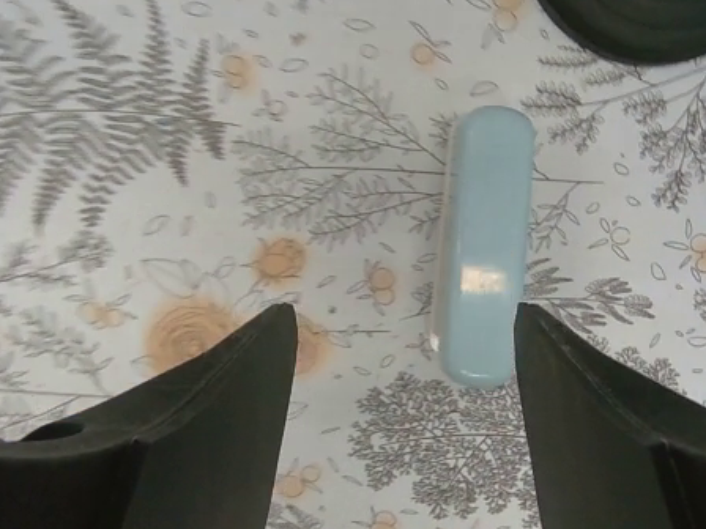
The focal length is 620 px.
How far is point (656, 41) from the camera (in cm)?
24.7
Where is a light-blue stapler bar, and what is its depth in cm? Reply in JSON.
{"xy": [484, 216], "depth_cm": 22.5}
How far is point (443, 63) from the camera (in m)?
0.259
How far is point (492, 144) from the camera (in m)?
0.225
